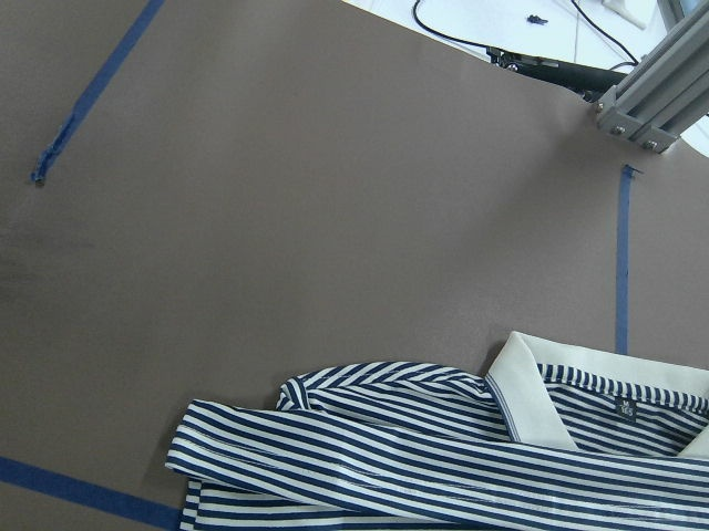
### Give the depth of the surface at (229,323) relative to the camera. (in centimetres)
It's about 29.7 centimetres away.

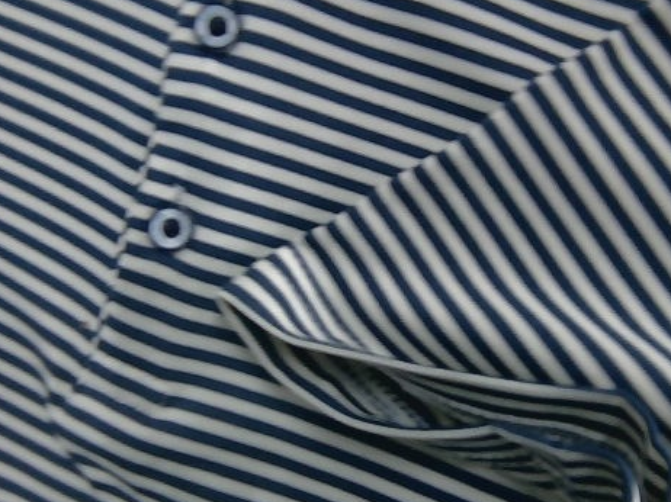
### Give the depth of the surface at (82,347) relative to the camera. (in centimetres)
It's about 17.1 centimetres away.

